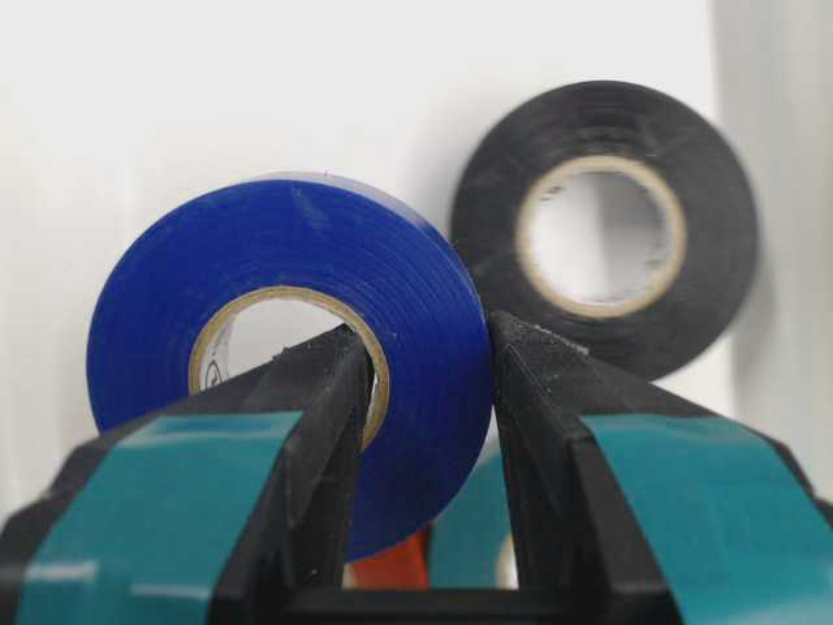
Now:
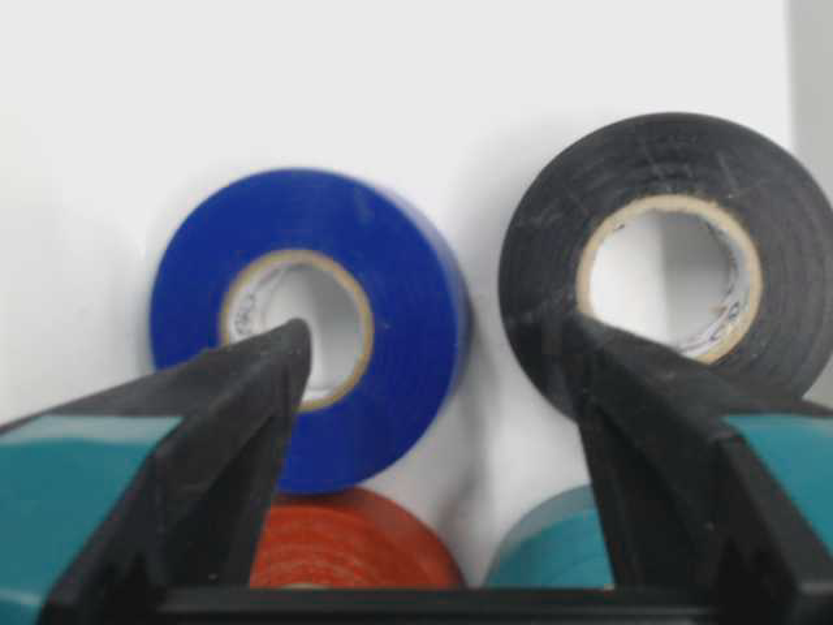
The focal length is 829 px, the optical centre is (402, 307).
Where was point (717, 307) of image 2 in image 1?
[648, 260]
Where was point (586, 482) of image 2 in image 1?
moved
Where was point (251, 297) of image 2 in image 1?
moved
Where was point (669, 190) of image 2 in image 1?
[597, 151]
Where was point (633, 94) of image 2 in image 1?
[567, 69]
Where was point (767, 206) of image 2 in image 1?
[684, 163]
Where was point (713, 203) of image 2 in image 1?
[638, 162]
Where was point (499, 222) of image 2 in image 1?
[450, 190]
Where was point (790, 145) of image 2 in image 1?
[710, 110]
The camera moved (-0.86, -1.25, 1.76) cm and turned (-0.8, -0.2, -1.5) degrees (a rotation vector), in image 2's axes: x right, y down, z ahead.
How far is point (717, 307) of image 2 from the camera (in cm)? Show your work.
Same point in image 1: (648, 260)
Lens distortion: small
Corrected for the turn = (648, 260) rotated by (0.8, 0.2, 1.5) degrees = (653, 255)
Shift in x = 653 - 717 = -64 px
Pixels from centre = 653 - 402 = 251 px
Depth = (focal length · move right - pixels from centre · move ahead) / shift = (829 · (-0.86) - 251 · 1.76) / (-64) = (-712.94 - 441.76) / (-64) = -1154.7 / (-64) = 18.0 cm
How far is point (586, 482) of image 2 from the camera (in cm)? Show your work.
Same point in image 1: it moved, so can't triangulate
Depth by eye ≈ 13.4 cm
